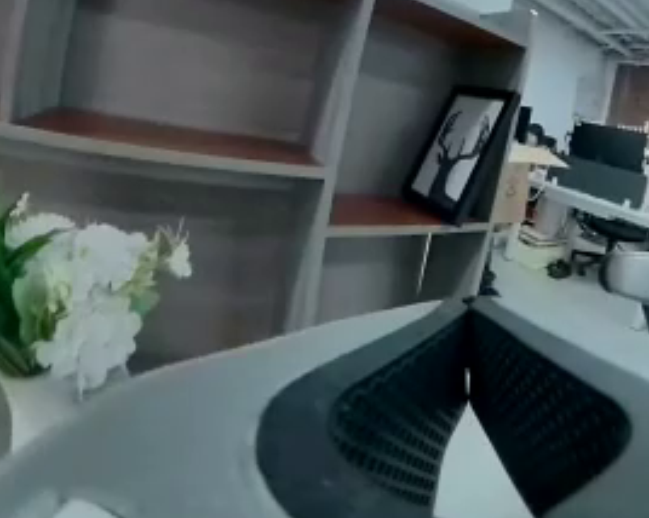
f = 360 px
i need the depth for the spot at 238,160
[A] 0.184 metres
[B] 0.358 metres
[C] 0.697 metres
B

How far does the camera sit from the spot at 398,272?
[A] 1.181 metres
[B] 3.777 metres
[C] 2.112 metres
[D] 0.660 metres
D

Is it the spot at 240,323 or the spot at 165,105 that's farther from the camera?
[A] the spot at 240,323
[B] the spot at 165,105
A

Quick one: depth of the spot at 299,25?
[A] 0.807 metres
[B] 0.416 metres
B

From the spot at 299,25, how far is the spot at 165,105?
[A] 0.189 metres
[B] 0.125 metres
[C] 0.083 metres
A

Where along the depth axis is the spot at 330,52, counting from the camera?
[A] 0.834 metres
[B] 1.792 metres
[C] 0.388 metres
C

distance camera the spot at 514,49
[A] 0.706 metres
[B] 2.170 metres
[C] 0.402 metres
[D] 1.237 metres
C

